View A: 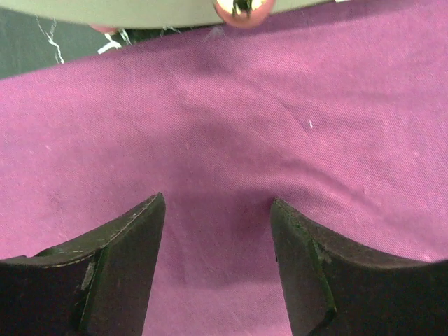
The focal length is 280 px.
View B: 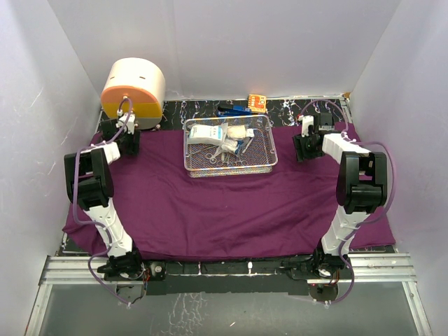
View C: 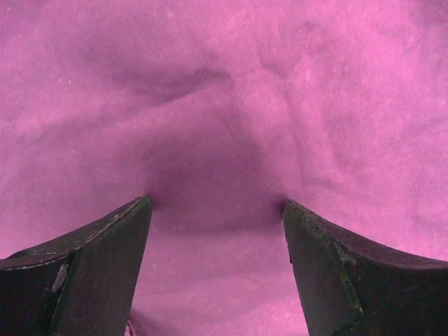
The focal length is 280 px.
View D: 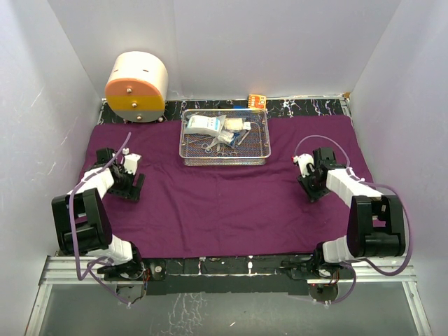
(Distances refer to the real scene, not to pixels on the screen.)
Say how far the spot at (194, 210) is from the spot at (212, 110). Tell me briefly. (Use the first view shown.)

About 2in.

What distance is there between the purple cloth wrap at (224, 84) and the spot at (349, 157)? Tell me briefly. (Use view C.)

Best guess: 3in.

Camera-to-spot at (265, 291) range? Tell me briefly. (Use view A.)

Close to 6in.

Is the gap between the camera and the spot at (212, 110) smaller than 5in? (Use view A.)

no

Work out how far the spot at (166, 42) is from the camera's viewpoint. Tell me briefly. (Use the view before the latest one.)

4in, roughly.

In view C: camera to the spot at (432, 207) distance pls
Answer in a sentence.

It's roughly 6in from the lens.

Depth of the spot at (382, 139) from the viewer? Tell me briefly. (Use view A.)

About 5in.

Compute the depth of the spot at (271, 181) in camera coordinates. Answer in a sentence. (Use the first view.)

I'd say 6in.

